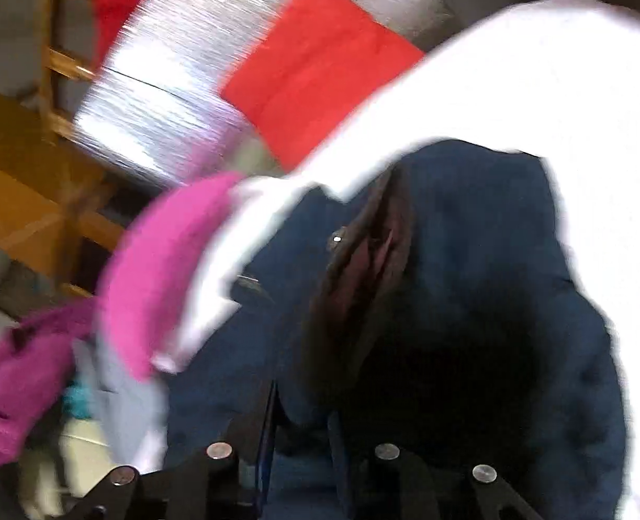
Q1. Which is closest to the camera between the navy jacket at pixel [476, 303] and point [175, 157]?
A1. the navy jacket at pixel [476, 303]

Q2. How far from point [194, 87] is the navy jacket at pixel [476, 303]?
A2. 87 centimeters

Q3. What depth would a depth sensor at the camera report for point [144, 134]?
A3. 80 centimeters

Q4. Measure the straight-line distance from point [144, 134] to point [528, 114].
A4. 94 centimeters

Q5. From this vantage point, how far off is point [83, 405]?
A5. 57 centimeters

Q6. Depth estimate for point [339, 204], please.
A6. 30 centimeters

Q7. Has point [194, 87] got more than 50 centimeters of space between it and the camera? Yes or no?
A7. yes

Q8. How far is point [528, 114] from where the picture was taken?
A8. 21 centimeters

